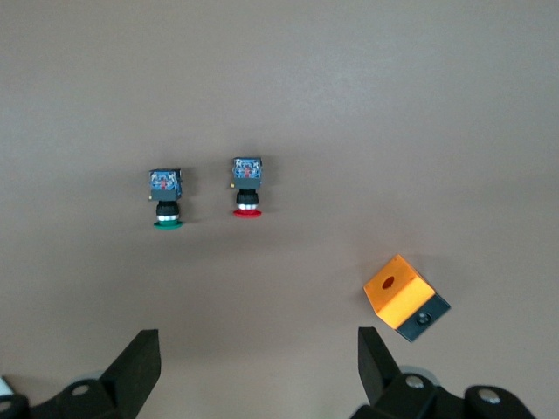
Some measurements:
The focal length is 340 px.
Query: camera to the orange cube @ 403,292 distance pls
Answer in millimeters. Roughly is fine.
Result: 417 millimeters
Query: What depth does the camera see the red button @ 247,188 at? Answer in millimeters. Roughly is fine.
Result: 430 millimeters
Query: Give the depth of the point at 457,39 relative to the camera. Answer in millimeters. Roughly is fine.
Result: 410 millimeters
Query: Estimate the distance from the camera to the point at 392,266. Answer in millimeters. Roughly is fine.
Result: 470 millimeters
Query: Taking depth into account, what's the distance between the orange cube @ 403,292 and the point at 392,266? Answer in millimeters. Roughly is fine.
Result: 59 millimeters
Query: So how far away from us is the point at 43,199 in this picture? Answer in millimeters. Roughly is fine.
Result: 463 millimeters
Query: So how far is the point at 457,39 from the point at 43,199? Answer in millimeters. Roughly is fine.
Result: 580 millimeters
